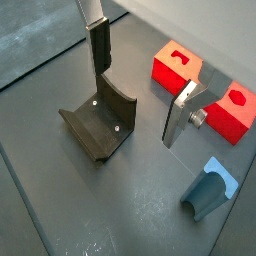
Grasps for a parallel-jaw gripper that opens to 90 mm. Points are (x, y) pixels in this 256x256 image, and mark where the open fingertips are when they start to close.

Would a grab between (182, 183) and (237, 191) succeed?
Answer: Yes

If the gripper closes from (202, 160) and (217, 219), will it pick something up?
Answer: Yes

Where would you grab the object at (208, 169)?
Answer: [[196, 166], [225, 208]]

